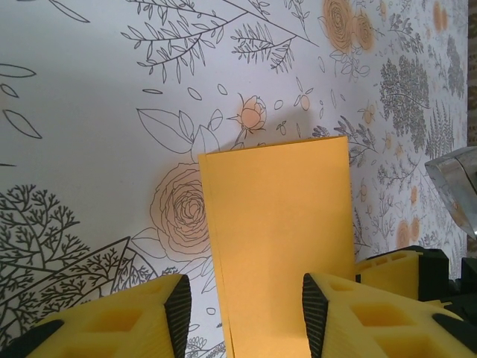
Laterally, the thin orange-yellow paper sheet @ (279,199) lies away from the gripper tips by 1.7 centimeters to the right.
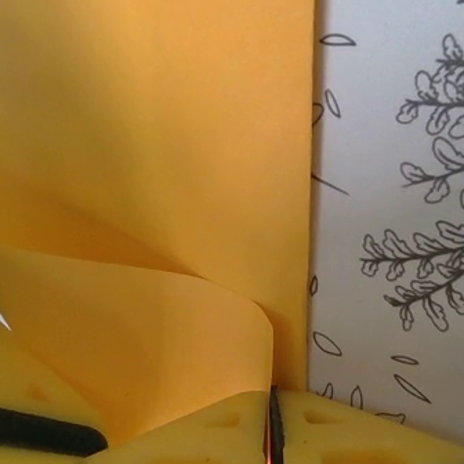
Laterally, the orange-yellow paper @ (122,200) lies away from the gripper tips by 2.8 centimeters to the left.
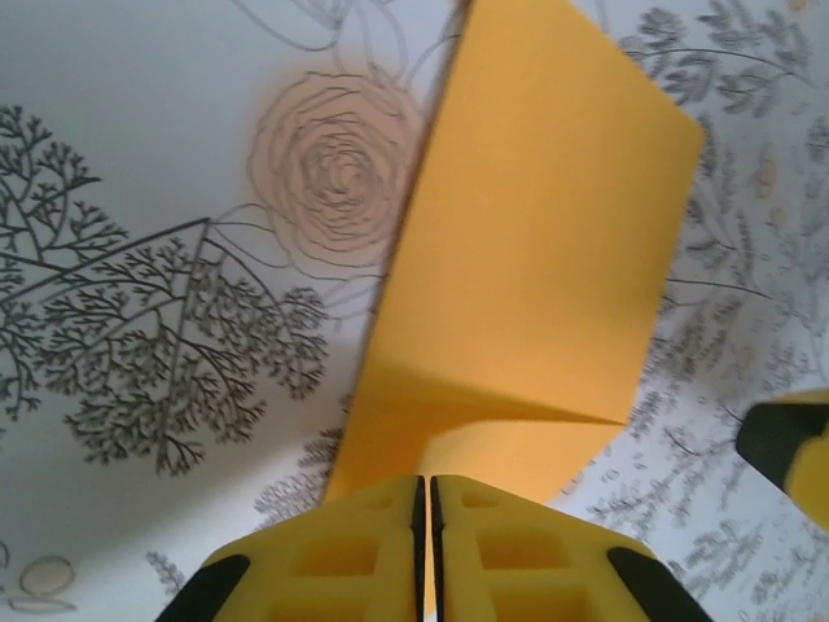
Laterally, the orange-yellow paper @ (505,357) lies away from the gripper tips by 2.1 centimeters to the right.
